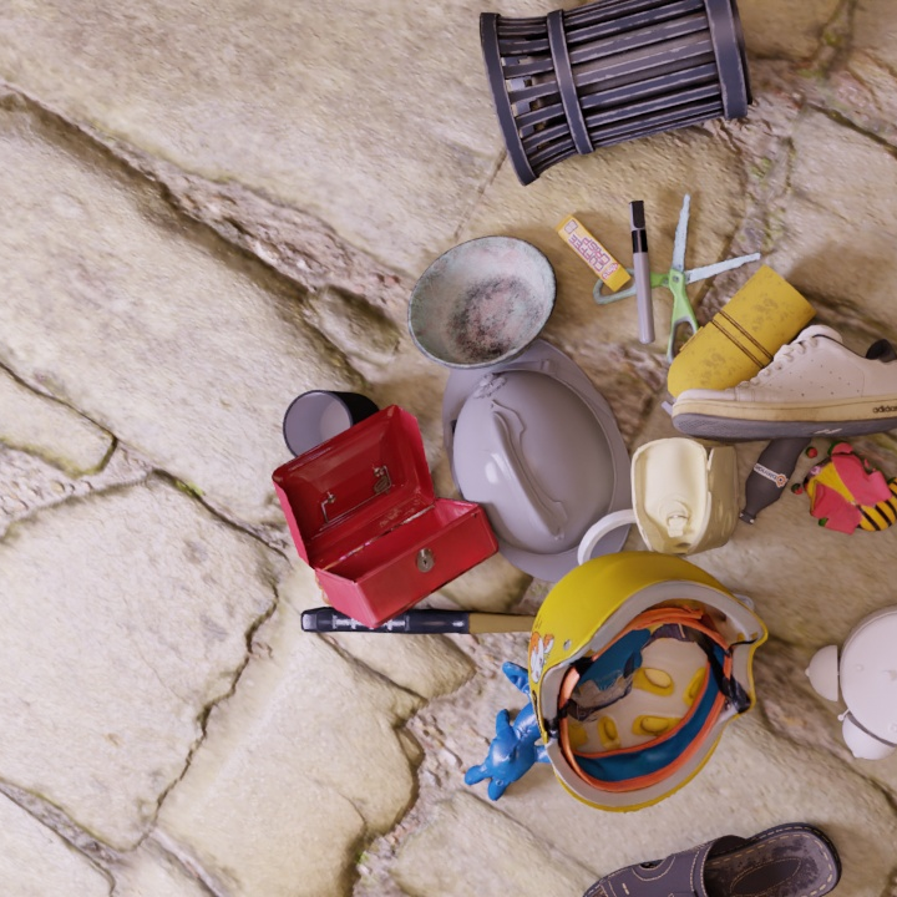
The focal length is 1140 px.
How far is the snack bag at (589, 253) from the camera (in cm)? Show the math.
Edge pixels: (561, 221), (623, 286)
Real size parallel to the image plane ≈ 9.0 cm
Apparent size = sqrt((623 - 561)^2 + (286 - 221)^2) = 90 px
Distance from the camera = focal length * real size / apparent size = 1140 * 9.0 / 90 = 114.0 cm
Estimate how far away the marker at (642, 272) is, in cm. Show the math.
Edge pixels: (637, 200), (646, 344)
Real size parallel to the image plane ≈ 14.4 cm
Apparent size = sqrt((646 - 637)^2 + (344 - 200)^2) = 144 px
Distance from the camera = focal length * real size / apparent size = 1140 * 14.4 / 144 = 114.0 cm
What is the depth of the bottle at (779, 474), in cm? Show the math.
Edge pixels: (794, 437), (746, 523)
Real size parallel to the image plane ≈ 9.6 cm
Apparent size = sqrt((794 - 746)^2 + (523 - 437)^2) = 98 px
Distance from the camera = focal length * real size / apparent size = 1140 * 9.6 / 98 = 111.7 cm
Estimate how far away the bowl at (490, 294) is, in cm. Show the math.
Edge pixels: (408, 303), (554, 302)
Real size parallel to the image plane ≈ 14.8 cm
Apparent size = sqrt((554 - 408)^2 + (303 - 302)^2) = 146 px
Distance from the camera = focal length * real size / apparent size = 1140 * 14.8 / 146 = 115.6 cm
